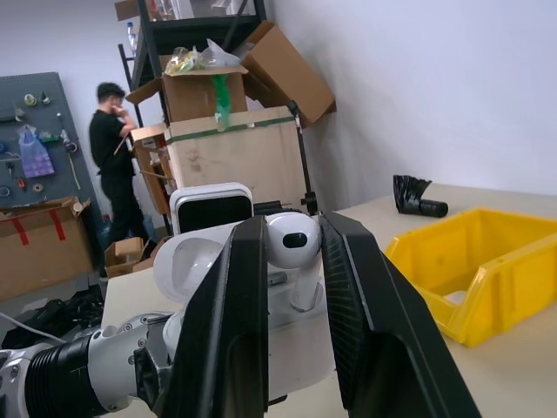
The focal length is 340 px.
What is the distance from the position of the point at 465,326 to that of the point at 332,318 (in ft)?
0.898

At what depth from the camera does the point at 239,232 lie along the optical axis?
0.082 meters

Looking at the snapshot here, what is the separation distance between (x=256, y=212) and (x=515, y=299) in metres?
0.267

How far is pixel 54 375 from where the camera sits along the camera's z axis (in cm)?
21.2

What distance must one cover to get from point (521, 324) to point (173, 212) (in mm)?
338

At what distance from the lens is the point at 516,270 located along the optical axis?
304mm

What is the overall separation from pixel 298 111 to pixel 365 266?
1.072 m

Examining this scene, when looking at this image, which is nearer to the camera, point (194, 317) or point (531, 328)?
point (194, 317)

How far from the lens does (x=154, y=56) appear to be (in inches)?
47.87

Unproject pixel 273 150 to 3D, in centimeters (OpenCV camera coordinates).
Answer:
(-0.7, -18.6, 109.9)

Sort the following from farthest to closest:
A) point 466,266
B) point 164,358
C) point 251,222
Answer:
point 466,266
point 164,358
point 251,222

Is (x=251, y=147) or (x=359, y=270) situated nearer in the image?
(x=359, y=270)

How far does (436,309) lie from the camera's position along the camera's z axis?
31.4cm

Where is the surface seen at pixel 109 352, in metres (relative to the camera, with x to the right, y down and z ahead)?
(-0.106, 0.091, 0.215)

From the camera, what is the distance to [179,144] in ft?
3.282

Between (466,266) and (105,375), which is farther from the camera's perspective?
(466,266)

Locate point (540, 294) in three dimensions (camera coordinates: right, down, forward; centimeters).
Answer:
(25.9, 8.5, 33.1)

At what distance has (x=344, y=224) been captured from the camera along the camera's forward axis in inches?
3.38

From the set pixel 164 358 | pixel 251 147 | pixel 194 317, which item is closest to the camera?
pixel 194 317

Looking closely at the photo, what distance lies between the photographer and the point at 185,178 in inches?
40.32

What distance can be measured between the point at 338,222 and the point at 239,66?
1.033 metres

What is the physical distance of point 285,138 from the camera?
1105mm

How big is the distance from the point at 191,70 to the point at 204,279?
1052 mm
